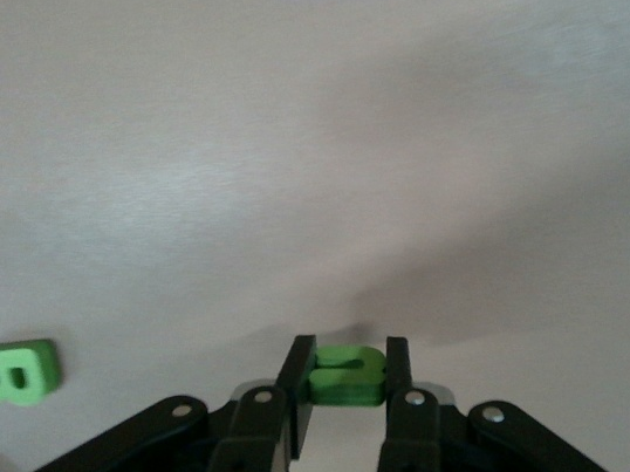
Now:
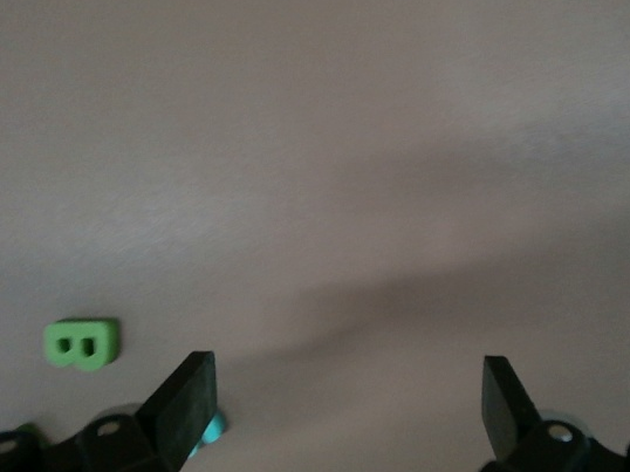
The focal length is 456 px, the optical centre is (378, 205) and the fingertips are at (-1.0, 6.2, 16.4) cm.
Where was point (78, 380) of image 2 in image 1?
[15, 417]
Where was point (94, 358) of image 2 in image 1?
[28, 391]
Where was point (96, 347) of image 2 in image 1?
[28, 377]
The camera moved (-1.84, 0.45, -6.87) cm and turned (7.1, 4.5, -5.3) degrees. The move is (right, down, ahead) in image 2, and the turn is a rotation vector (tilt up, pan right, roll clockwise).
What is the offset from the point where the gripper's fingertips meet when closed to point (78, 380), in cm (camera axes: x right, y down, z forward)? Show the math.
Same point in image 1: (15, 417)
Lens distortion: small
Without the rotation = (15, 417) rotated by (-7.1, -4.5, 5.3) degrees = (-100, 467)
Disparity in x = -100 − 78 = -178 px
Pixels from centre = -100 − 378 = -478 px
Depth = (focal length × move right − pixels from centre × move ahead) ÷ disparity = (456 × (-1.84) − (-478) × (-6.87)) ÷ (-178) = (-839.04 − 3283.86) ÷ (-178) = -4122.9 ÷ (-178) = 23.2 cm
Right of the camera ≈ -15.5 cm
Down from the camera ≈ 9.0 cm
Offset = (right, down, depth) − fingertips = (-15.5, 9.0, 23.2) − (-1.0, 6.2, 16.4) = (-14.5, 2.8, 6.8) cm
Is that point where the fingertips would close? no
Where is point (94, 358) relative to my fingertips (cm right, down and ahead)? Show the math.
Same point in image 1: (28, 391)
Lens distortion: small
Without the rotation = (28, 391) rotated by (-7.1, -4.5, 5.3) degrees = (-78, 437)
Disparity in x = -78 − 94 = -172 px
Pixels from centre = -78 − 378 = -456 px
Depth = (focal length × move right − pixels from centre × move ahead) ÷ disparity = (456 × (-1.84) − (-456) × (-6.87)) ÷ (-172) = (-839.04 − 3132.72) ÷ (-172) = -3971.76 ÷ (-172) = 23.1 cm
Right of the camera ≈ -14.6 cm
Down from the camera ≈ 7.9 cm
Offset = (right, down, depth) − fingertips = (-14.6, 7.9, 23.1) − (-1.0, 6.2, 16.4) = (-13.6, 1.7, 6.7) cm
Is that point where the fingertips would close? no
